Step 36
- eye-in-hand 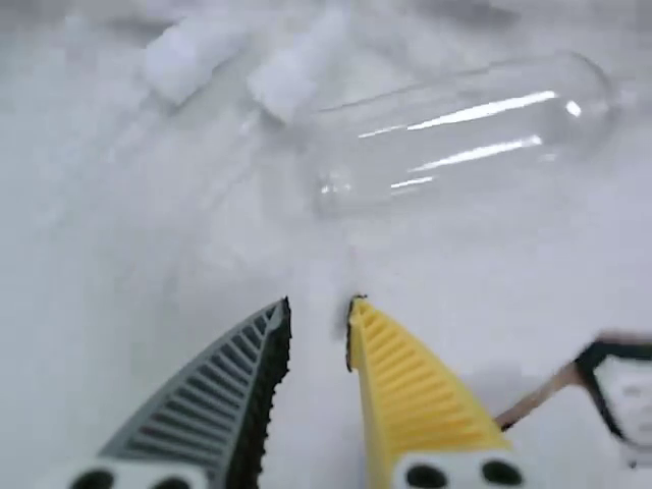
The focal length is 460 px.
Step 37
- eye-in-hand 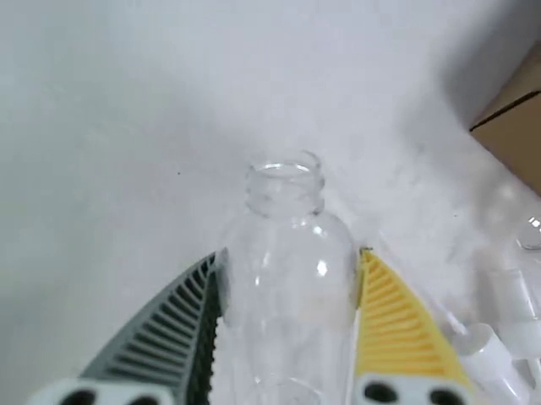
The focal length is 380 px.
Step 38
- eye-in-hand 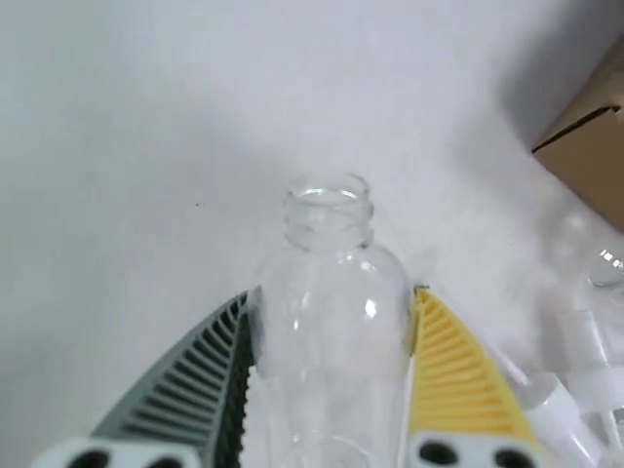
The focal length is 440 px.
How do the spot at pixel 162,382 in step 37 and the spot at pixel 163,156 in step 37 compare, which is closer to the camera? the spot at pixel 162,382 in step 37
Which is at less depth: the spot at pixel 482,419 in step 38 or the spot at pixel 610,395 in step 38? the spot at pixel 482,419 in step 38
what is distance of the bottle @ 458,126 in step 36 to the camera 18.0 cm
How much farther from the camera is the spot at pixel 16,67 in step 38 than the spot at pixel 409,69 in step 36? 3.2 cm
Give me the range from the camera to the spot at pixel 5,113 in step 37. 20.2 cm
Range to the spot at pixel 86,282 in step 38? 19.0 cm
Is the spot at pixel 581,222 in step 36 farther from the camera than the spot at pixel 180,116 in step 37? no
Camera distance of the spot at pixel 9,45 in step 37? 21.1 cm
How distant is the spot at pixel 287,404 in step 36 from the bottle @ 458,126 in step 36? 15.0 cm
